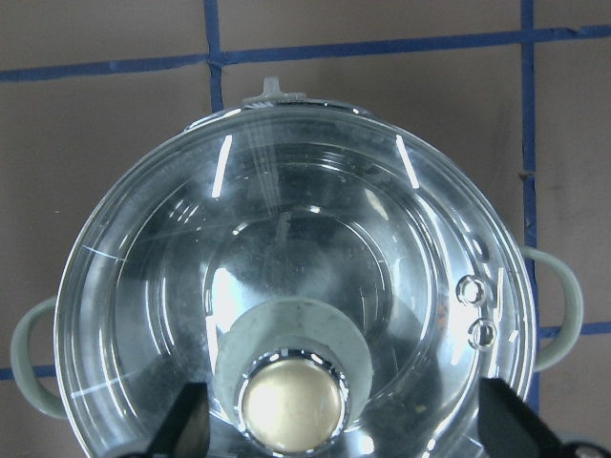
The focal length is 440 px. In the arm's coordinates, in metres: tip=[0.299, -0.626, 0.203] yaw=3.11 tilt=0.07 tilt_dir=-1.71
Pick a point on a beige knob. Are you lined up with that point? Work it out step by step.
Beige knob: pixel (291, 406)
Going straight down, the gripper lands at: (338, 382)
Offset right in the image ≈ -0.018 m
Offset up in the image ≈ -0.009 m
Image right, in the arm's axes = (cos(yaw), sin(yaw)) = (cos(3.11), sin(3.11)) = (-1.000, 0.032)
Image up, in the arm's axes = (-sin(yaw), cos(yaw)) = (-0.032, -1.000)
Move = offset right × image right + offset up × image up = -0.018 × (-1.000, 0.032) + (-0.009) × (-0.032, -1.000) = (0.018, 0.008) m
Goal = tip + move = (0.299, -0.626) + (0.018, 0.008) = (0.317, -0.618) m
Distance to move = √(0.018² + 0.008²) = 0.01970 m
Lined up (within 0.02 m)? 0.01970 < 0.02, so yes
